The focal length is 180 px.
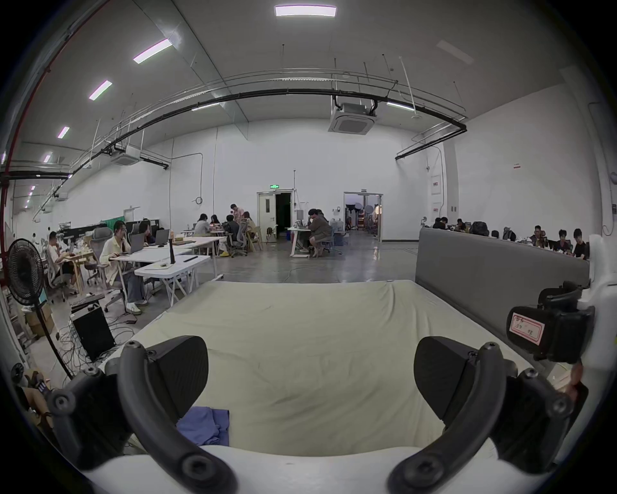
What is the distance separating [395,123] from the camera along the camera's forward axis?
246.01 inches

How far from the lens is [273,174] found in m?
6.953

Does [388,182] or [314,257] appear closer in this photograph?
[314,257]

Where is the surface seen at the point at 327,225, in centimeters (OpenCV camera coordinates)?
(48.2, -56.2, 456.1)

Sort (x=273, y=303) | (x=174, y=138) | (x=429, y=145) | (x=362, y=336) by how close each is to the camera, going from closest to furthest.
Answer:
(x=362, y=336) < (x=273, y=303) < (x=429, y=145) < (x=174, y=138)

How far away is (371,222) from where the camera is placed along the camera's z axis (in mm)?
7890

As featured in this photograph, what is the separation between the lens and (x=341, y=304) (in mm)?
1193

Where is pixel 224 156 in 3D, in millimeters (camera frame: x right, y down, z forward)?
(-3647, -3944, 6731)

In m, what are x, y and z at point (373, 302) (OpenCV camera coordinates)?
(0.449, 0.384, 1.189)

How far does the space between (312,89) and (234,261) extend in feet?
14.208

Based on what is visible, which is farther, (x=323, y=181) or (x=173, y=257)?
(x=323, y=181)

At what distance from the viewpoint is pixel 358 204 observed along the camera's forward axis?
7.606 meters

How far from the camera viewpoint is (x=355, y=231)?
7994mm

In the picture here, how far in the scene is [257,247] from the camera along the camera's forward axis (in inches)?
241.23

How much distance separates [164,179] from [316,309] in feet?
32.214

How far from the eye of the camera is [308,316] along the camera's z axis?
3.390 ft

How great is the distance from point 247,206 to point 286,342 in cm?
711.0

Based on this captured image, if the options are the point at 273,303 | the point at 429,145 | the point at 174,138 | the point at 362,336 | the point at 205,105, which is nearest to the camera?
the point at 362,336

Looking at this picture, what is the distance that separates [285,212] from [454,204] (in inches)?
286.14

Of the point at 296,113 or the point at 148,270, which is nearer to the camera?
the point at 148,270

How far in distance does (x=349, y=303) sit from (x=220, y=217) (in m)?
7.375

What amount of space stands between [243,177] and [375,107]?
5708mm

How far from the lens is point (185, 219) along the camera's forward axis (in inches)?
280.33
